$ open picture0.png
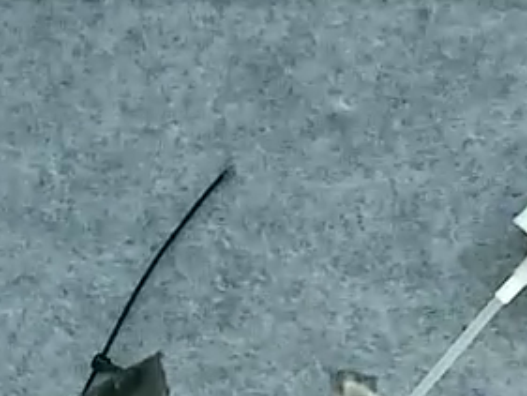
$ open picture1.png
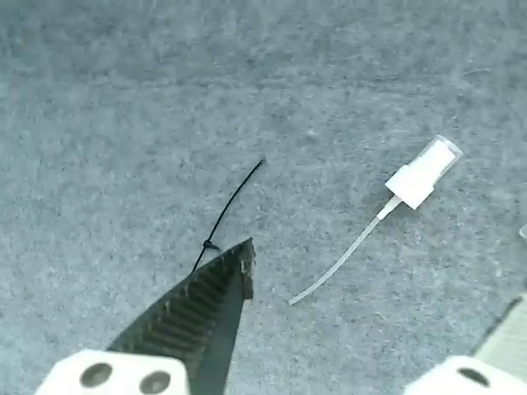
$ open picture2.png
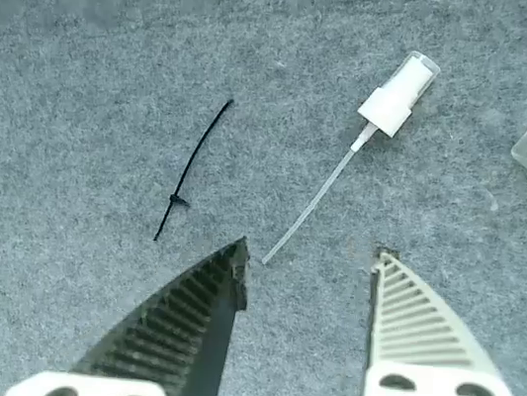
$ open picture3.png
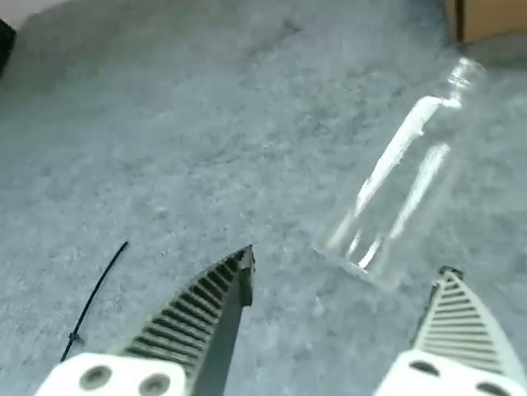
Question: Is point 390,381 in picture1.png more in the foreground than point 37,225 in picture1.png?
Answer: yes

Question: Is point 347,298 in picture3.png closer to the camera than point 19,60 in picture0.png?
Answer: yes

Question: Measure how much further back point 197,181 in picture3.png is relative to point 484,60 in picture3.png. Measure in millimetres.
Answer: 68

